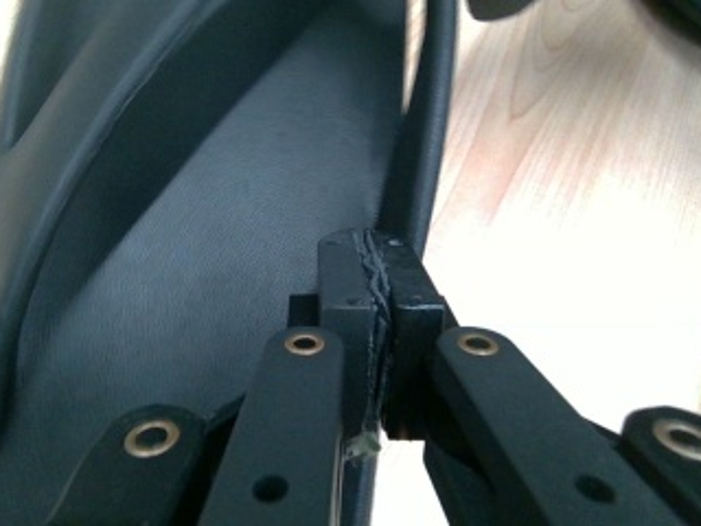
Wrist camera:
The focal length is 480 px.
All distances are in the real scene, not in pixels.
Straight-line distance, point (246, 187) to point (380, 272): six centimetres.
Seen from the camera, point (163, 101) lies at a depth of twelve centimetres.
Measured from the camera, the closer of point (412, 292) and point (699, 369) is point (412, 292).
